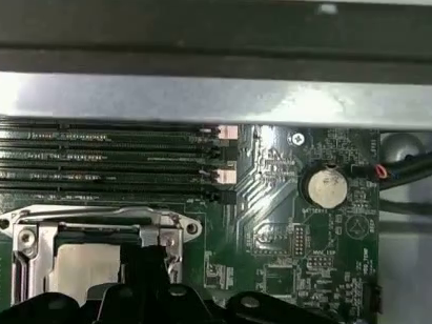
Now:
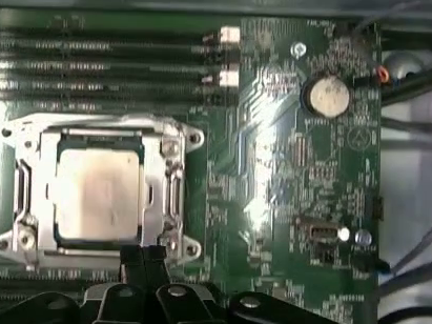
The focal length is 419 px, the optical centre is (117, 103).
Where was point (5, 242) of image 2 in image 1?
out of view
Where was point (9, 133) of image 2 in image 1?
[7, 224]
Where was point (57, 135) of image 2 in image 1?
[54, 227]
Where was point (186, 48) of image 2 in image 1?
[184, 139]
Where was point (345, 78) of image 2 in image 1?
[343, 167]
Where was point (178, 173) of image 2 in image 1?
[175, 264]
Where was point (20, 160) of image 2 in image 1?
[17, 252]
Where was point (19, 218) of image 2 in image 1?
hidden
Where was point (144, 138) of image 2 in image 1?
[141, 230]
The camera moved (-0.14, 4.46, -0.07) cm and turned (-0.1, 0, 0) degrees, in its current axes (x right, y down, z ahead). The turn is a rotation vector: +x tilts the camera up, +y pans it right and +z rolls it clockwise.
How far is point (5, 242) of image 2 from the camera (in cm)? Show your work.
In image 1: out of view, so can't triangulate
Depth ≈ 20.6 cm
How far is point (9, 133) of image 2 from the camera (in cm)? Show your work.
In image 1: (7, 224)
Lens distortion: small
Corrected for the turn = (7, 224) rotated by (0.1, 0, 0) degrees = (7, 223)
Shift in y = 223 − 133 = 90 px
Pixels from centre = 223 − 103 = 120 px
Depth = (focal length × move down − pixels from centre × move ahead) ÷ shift = (419 × 4.46 − 120 × (-0.07)) ÷ 90 = (1868.74 − (-8.4)) ÷ 90 = 1877.14 ÷ 90 = 20.9 cm
